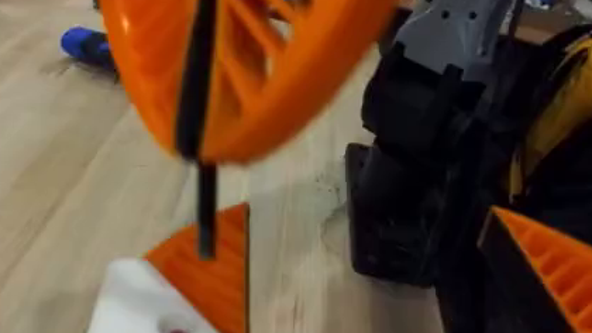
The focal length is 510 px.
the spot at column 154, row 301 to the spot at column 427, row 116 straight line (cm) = 29.7
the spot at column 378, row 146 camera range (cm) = 45.1
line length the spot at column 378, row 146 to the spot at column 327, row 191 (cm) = 8.5
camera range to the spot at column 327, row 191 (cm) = 51.3
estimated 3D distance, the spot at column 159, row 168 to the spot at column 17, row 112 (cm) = 16.3
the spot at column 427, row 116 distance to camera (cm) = 39.6
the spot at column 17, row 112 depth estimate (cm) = 49.7
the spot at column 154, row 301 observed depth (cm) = 14.3
